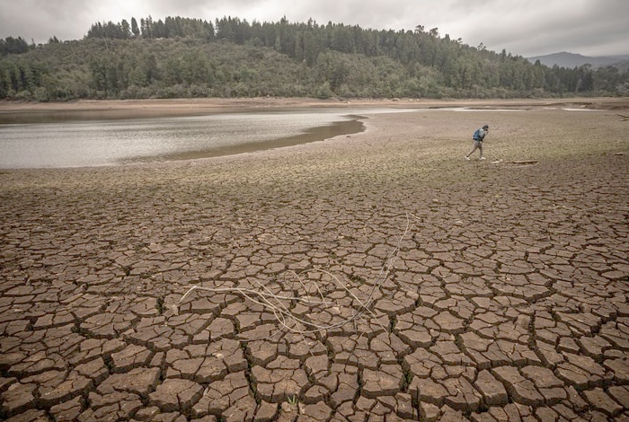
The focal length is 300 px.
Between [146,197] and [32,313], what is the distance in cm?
552

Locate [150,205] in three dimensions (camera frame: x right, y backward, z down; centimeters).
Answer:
(-446, -844, -17)

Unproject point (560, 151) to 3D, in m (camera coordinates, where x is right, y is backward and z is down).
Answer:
(11.50, -13.84, -2.80)

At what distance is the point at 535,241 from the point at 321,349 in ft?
15.3

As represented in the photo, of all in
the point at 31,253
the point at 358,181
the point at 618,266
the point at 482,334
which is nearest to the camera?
the point at 482,334

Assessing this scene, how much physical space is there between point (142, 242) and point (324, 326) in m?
4.31

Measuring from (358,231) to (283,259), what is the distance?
71.8 inches

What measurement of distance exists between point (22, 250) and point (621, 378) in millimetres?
8998

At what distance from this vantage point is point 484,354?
3171 mm

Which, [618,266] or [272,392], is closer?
[272,392]

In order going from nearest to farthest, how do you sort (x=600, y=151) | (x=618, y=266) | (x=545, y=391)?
(x=545, y=391) < (x=618, y=266) < (x=600, y=151)

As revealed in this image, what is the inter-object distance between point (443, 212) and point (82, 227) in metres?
8.25

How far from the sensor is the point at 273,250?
5612 millimetres

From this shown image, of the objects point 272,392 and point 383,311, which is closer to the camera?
point 272,392

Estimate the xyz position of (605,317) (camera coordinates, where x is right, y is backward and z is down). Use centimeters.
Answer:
(348, -357, 127)

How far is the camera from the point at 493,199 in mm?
7817

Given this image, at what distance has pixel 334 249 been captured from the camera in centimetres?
559

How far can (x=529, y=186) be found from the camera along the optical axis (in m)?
8.83

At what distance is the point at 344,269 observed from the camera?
192 inches

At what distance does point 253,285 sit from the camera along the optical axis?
458cm

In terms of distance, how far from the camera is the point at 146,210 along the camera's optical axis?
8012 mm

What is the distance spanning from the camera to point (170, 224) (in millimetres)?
7033

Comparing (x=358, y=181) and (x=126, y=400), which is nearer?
(x=126, y=400)
